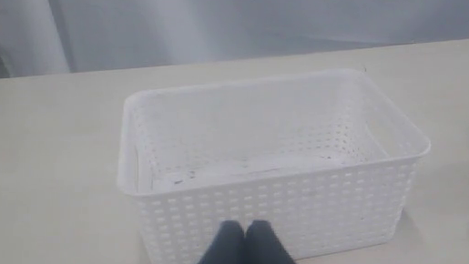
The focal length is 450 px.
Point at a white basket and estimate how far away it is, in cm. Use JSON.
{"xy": [268, 208], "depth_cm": 30.7}
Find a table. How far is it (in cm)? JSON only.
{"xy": [41, 218], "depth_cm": 40.7}
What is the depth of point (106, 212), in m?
0.408
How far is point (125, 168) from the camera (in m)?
0.298
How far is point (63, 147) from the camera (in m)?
0.505
